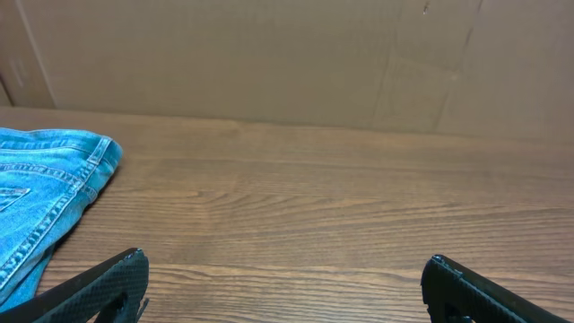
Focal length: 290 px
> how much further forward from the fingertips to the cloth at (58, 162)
9.2 inches
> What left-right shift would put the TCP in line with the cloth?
left by 10.6 inches
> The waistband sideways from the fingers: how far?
left by 10.4 inches
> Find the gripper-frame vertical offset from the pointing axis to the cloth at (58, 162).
down by 3.1 inches
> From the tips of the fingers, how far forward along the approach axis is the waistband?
10.8 inches
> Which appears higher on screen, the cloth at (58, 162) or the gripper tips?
the cloth at (58, 162)
